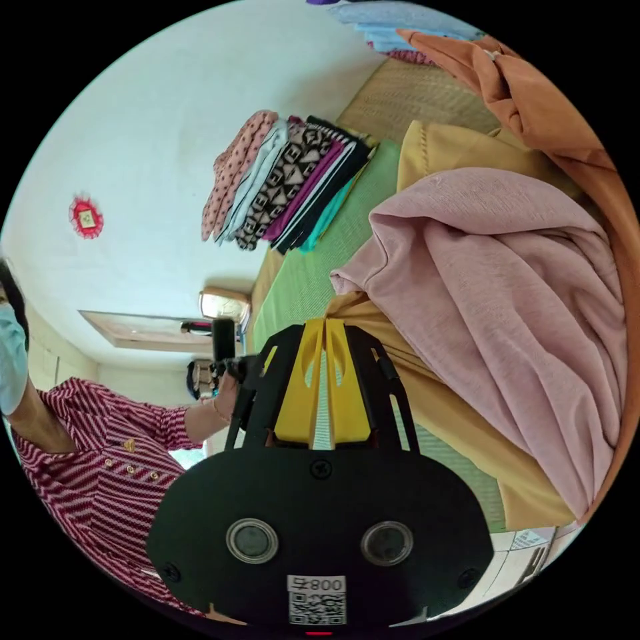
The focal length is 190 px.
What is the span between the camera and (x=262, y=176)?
25.9 cm

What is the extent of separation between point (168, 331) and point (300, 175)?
1.947 metres

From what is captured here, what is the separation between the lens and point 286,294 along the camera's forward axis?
61.9 cm

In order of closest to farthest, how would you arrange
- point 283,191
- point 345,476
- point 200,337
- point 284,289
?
point 345,476, point 283,191, point 284,289, point 200,337

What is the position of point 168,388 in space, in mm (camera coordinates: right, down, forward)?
(-2455, 995, 2292)

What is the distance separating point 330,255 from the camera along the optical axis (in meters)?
0.404

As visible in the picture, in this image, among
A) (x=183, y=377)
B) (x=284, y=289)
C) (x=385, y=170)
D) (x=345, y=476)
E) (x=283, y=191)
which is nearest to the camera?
(x=345, y=476)

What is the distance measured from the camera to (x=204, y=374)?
83.04 inches

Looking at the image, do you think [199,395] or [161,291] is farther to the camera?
[199,395]

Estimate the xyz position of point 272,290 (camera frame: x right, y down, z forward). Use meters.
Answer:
(-0.210, -0.147, 0.757)

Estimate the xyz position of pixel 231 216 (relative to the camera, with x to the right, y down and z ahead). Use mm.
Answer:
(-185, -221, 316)

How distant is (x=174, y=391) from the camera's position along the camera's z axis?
2331 millimetres

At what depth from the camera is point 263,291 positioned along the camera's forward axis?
0.880 metres

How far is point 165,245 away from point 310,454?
3.596ft

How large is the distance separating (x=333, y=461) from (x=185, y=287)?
1.322 m

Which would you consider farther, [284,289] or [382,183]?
[284,289]

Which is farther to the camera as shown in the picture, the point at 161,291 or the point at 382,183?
the point at 161,291

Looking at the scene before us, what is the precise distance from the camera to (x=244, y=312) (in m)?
1.220

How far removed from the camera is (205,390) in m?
2.054

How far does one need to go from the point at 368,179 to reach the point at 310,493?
1.393 ft

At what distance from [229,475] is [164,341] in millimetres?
2488

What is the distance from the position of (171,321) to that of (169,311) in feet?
0.533

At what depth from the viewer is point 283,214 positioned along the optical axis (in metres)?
0.363
